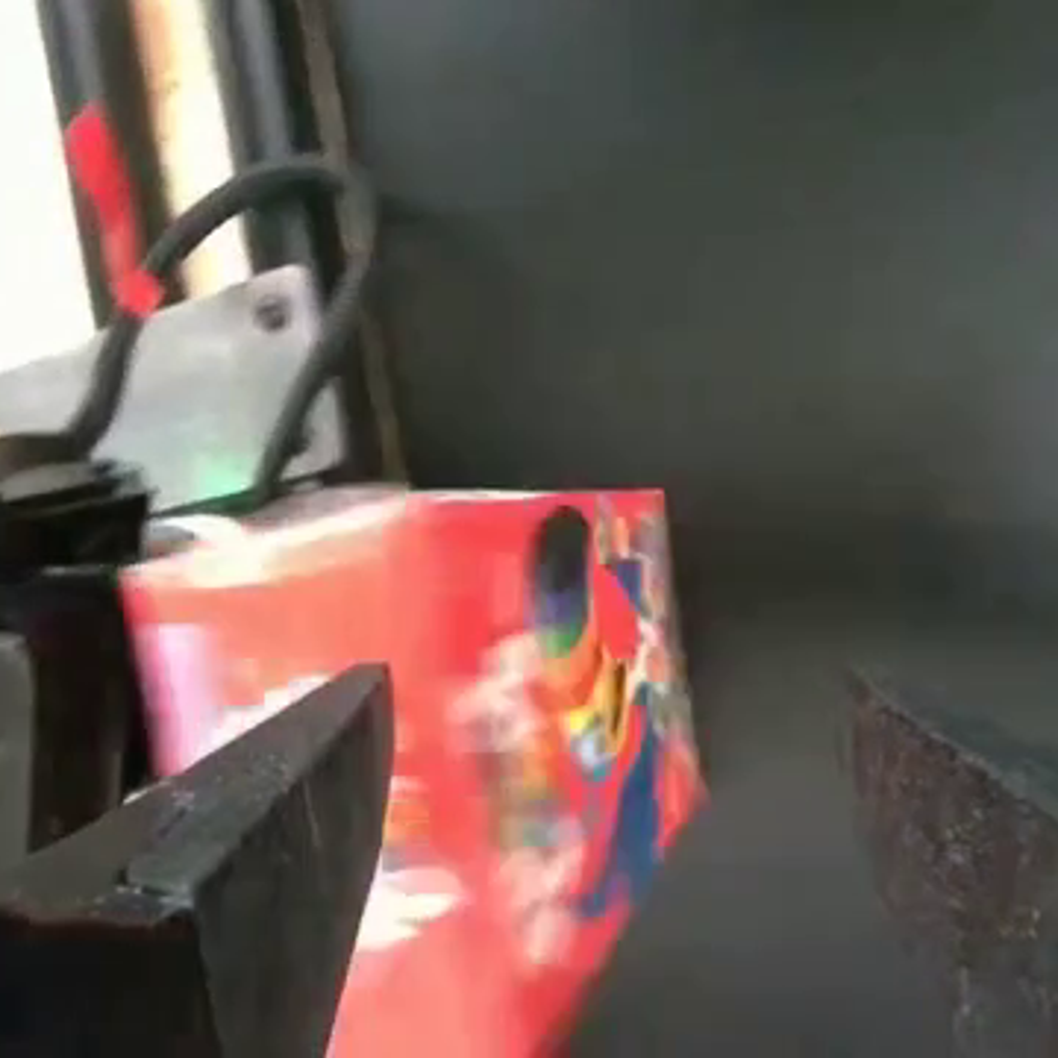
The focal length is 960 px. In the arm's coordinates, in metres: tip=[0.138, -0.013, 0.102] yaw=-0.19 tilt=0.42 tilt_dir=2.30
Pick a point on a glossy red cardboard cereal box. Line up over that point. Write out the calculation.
Glossy red cardboard cereal box: at (462, 733)
Where the gripper would land: (745, 576)
Error right in the picture ≈ -0.024 m
Error up in the picture ≈ -0.009 m
Picture right, in the arm's axes = (cos(yaw), sin(yaw)) = (cos(-0.19), sin(-0.19)) = (0.982, -0.189)
Picture up, in the arm's axes = (-sin(yaw), cos(yaw)) = (0.189, 0.982)
Move = error right × picture right + error up × picture up = -0.024 × (0.982, -0.189) + (-0.009) × (0.189, 0.982) = (-0.025, -0.004) m
Target = tip + move = (0.138, -0.013) + (-0.025, -0.004) = (0.113, -0.017) m
Length of the move = √((-0.025)² + (-0.004)²) = 0.025 m
Lined up before moving (within 0.02 m)? 0.025 ≥ 0.02, so no
